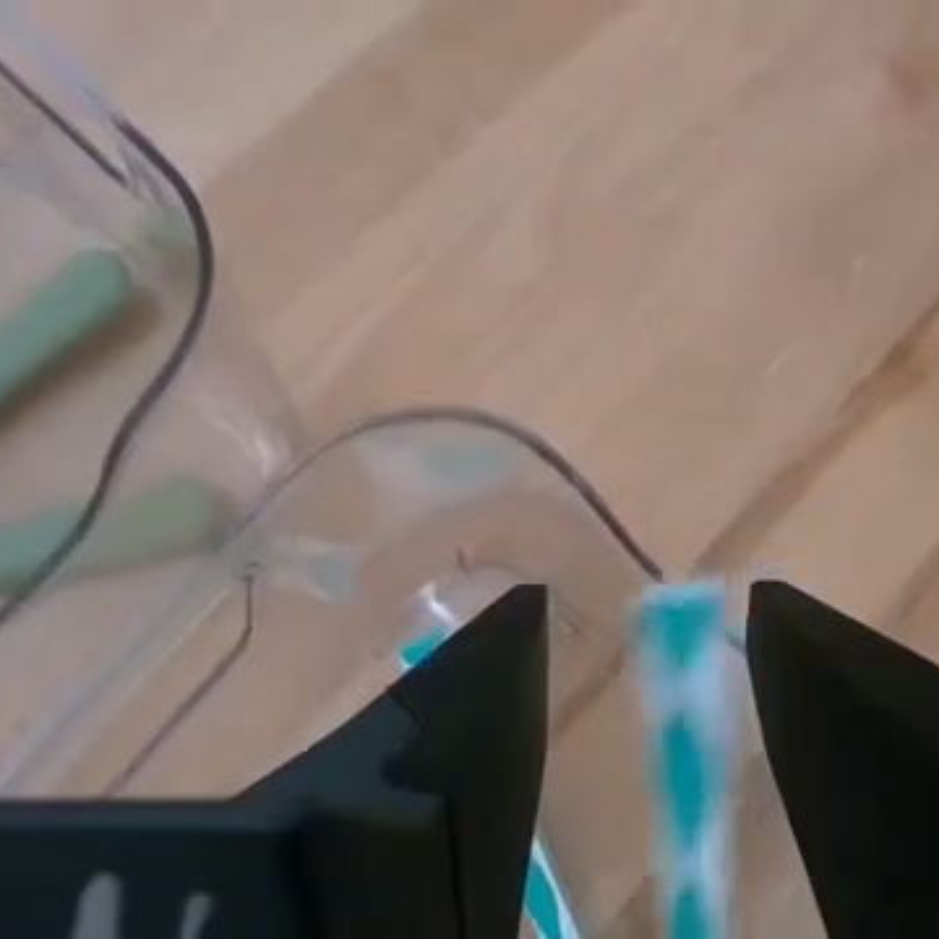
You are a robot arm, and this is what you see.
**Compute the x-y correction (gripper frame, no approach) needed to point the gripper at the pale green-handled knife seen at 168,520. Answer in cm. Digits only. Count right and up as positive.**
[-12.2, -3.6]

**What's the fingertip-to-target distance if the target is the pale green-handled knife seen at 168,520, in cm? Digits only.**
17.5

